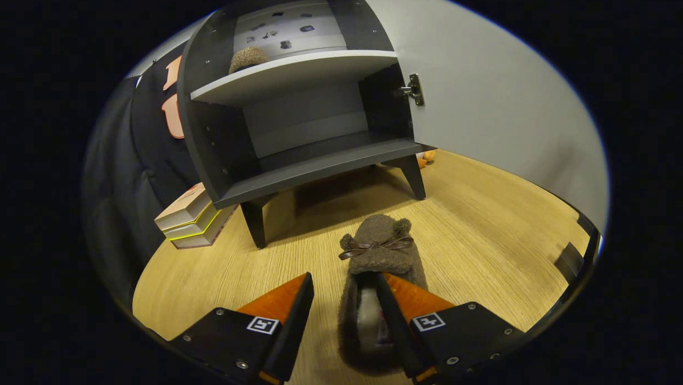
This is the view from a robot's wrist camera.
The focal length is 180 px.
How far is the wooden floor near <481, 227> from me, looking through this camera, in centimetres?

20.6

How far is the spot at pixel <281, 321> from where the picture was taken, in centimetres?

7.0

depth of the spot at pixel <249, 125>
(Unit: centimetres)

38.1

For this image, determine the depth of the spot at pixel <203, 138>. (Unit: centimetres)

19.1

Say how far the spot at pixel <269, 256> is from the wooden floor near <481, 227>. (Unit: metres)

0.328

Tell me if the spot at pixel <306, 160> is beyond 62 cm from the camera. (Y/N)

N

